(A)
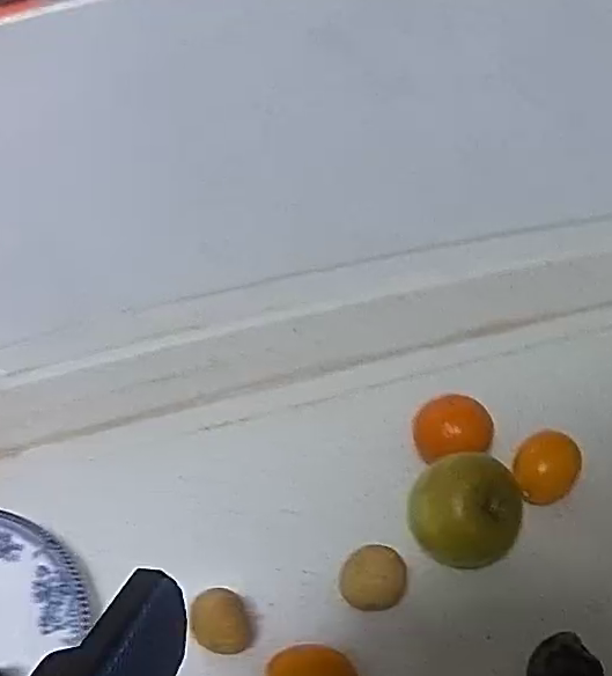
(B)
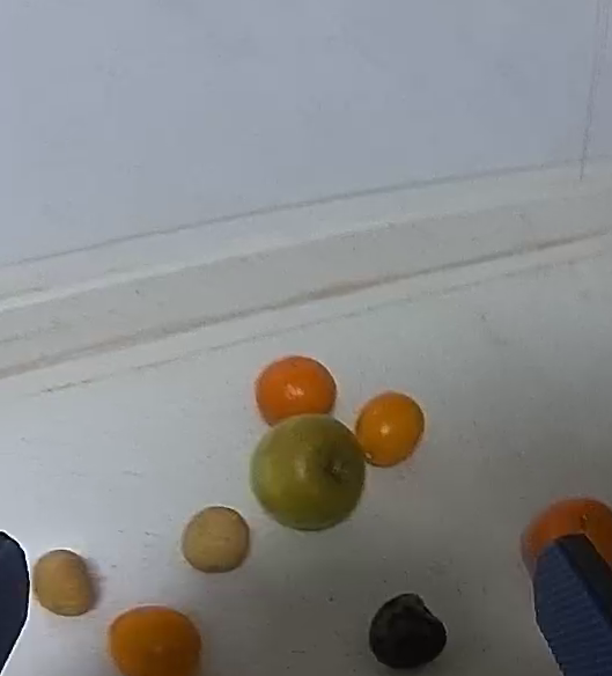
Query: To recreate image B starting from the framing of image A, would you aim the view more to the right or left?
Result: right
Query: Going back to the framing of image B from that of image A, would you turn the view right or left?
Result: right
